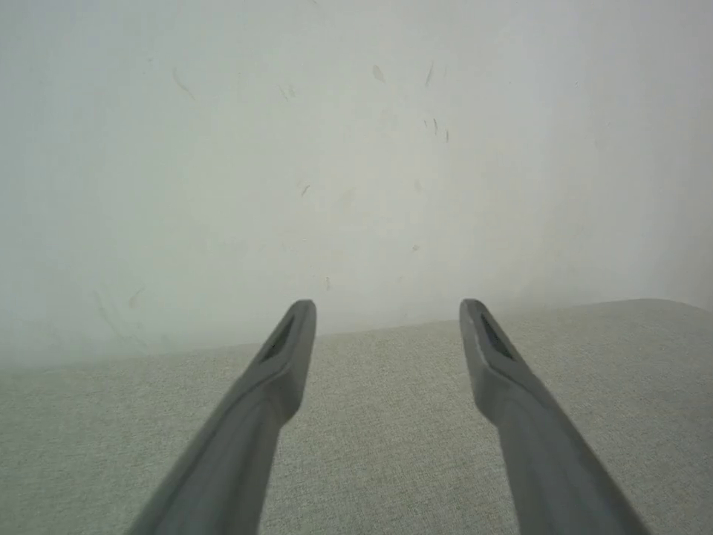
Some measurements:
Tell me whether the white wall at 373,148 is closer to the camera than pixel 354,516. Nope
How far from the white wall at 373,148 is pixel 262,111 (cm)? Round it. About 13 centimeters
How far are pixel 354,516 and pixel 604,154 from each other (cm)? Round it. About 61 centimeters
Need to know the nearer one: pixel 65,218 or pixel 604,154. Pixel 65,218
How far back from the lens is pixel 441,67 (cm)? Round it. About 41 centimeters
Along the optical axis, what's the offset from pixel 623,316 to pixel 444,169 (cm)? Round it. About 9 centimeters
What's the as-the-crow-flies distance from pixel 444,169 to pixel 65,218 (cm)? Round it. About 42 centimeters
Say how far pixel 441,67 is from pixel 623,316. Use cm. Round it. About 35 centimeters
